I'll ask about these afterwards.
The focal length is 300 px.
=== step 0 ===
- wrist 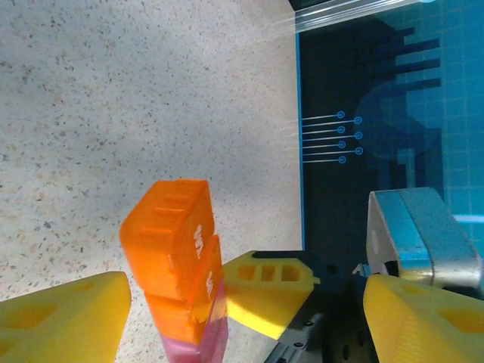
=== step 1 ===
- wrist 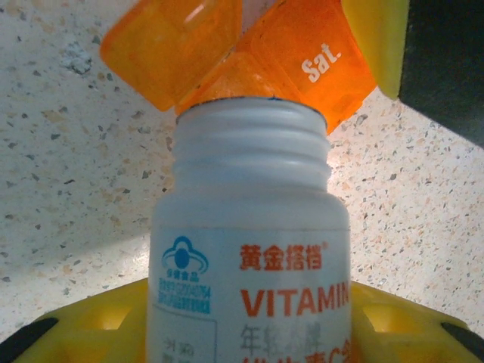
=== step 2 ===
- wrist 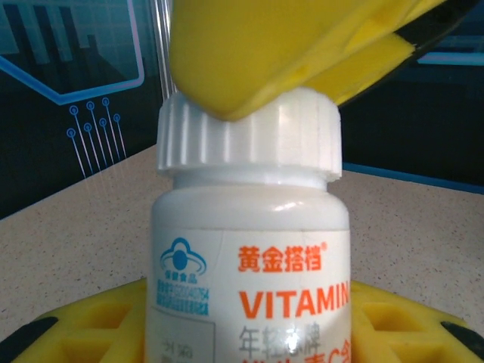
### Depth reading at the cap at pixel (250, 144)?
1.9 inches

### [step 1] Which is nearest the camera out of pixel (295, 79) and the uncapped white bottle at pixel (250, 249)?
the uncapped white bottle at pixel (250, 249)

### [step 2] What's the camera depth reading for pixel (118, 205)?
19.2 inches

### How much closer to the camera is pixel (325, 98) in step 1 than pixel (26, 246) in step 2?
12.1 inches

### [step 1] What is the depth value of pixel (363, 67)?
3.5 inches

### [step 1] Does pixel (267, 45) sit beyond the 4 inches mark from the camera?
no

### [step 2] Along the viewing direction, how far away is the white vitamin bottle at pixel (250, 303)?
1.8 inches

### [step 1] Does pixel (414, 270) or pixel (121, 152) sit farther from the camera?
pixel (414, 270)

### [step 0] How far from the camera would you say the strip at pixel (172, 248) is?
3.5 inches

